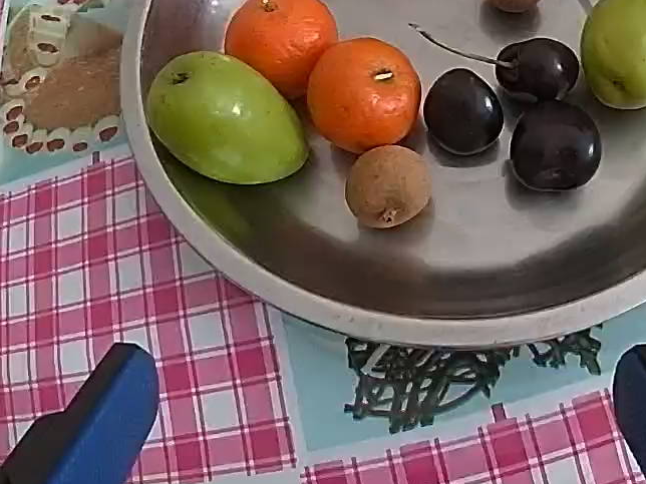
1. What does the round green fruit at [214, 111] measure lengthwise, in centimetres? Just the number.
5.3
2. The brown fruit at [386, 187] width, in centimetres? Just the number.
2.5
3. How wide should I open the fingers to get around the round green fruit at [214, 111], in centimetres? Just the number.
3.6
